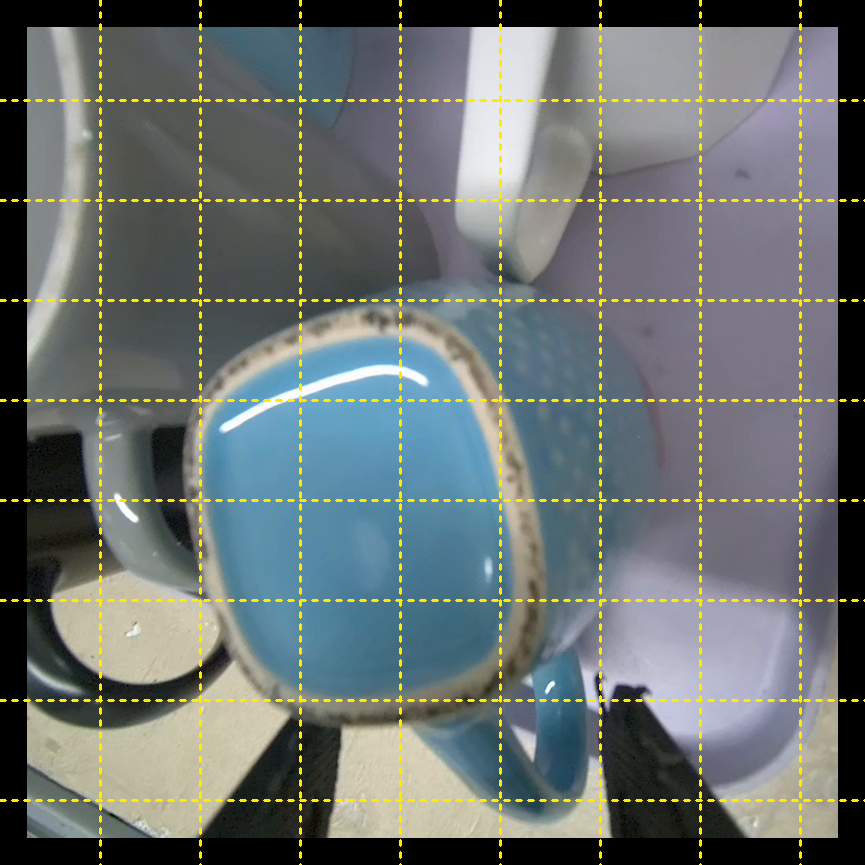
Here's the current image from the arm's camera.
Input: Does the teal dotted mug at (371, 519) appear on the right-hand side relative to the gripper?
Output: Nope
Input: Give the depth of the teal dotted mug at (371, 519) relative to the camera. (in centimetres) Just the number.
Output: 6.7
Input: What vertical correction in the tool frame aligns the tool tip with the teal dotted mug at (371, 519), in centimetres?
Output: 4.7 up
